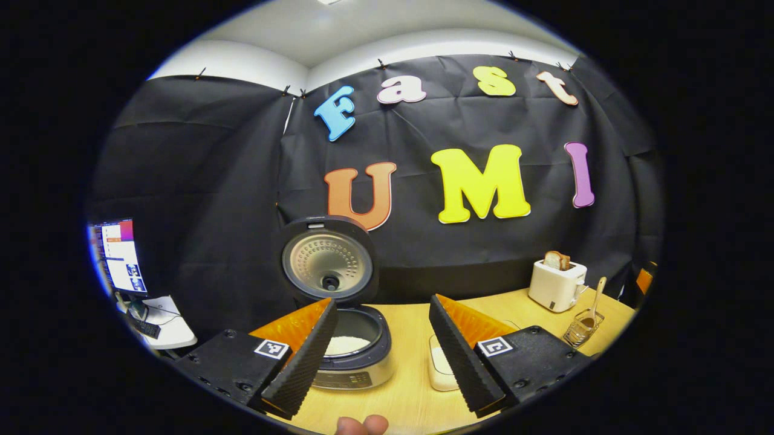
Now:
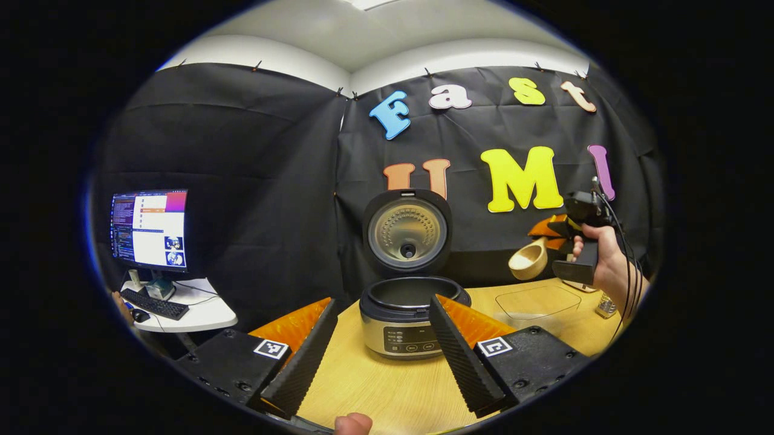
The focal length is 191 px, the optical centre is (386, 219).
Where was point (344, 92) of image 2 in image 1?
[292, 90]
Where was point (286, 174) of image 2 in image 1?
[225, 187]
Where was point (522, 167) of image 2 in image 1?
[481, 169]
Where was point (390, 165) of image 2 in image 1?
[331, 171]
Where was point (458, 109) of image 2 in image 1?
[409, 102]
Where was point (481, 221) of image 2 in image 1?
[431, 233]
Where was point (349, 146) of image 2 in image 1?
[291, 150]
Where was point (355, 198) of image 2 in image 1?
[296, 209]
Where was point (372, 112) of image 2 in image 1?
[317, 111]
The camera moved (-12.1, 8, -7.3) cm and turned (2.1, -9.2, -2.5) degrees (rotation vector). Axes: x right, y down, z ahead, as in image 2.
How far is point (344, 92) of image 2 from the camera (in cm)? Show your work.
In image 1: (292, 90)
Lens distortion: too large to triangulate
Estimated depth: about 107.7 cm
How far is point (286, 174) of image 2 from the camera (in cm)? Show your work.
In image 1: (225, 187)
Lens distortion: too large to triangulate
Estimated depth: about 79.8 cm
